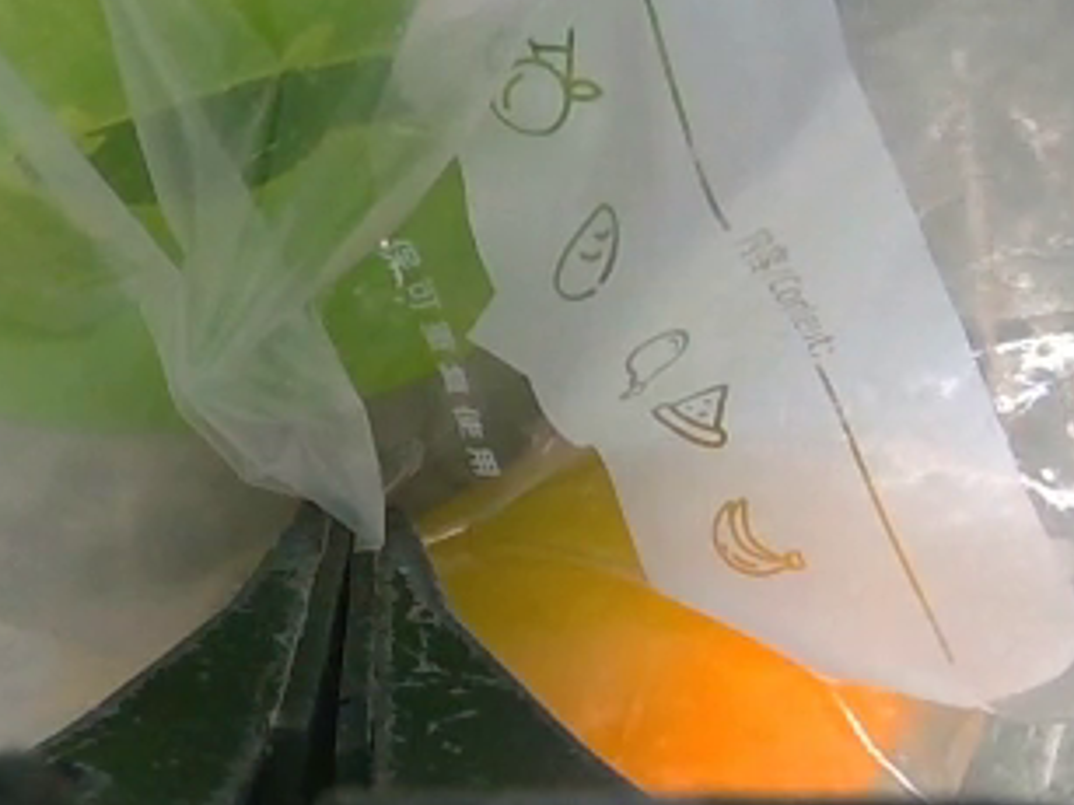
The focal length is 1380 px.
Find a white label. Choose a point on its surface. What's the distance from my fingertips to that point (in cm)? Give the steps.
Where the fingertips would meet: at (427, 539), depth ≈ 14.9 cm
White label: at (725, 313), depth ≈ 15.0 cm
Ahead = object depth - fingertip depth = 15.0 - 14.9 = 0.1 cm
Right of the fingertips ≈ 3.3 cm
Down from the fingertips ≈ -2.5 cm
Total distance = √(ahead² + right² + down²) = √(0.1² + 3.3² + (-2.5)²) = 4.1 cm
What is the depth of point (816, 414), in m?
0.146
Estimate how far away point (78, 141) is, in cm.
16.0
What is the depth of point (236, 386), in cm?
16.4
